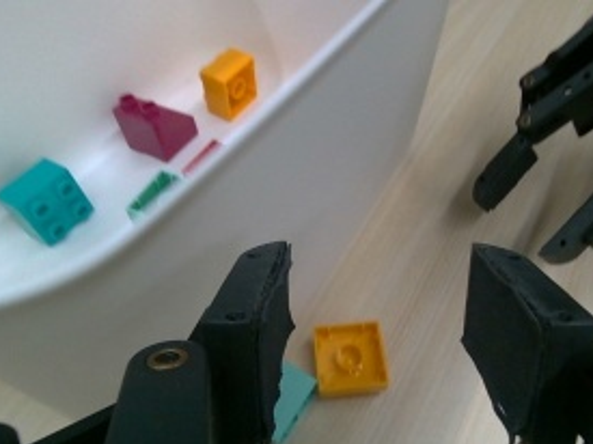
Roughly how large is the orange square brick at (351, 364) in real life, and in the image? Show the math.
Real size ≈ 3.3 cm
Endpoints: (347, 323), (354, 392)
Size in pixels = sqrt((354 - 347)^2 + (392 - 323)^2) = 69 px
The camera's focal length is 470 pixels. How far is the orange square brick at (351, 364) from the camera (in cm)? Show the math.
Distance = focal length * real size / size in pixels = 470 * 3.3 / 69 = 22.5 cm
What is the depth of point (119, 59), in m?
0.27
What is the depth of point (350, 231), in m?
0.26
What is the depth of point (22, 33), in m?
0.22
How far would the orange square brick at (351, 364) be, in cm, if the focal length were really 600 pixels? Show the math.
Distance = focal length * real size / size in pixels = 600 * 3.3 / 69 = 28.7 cm
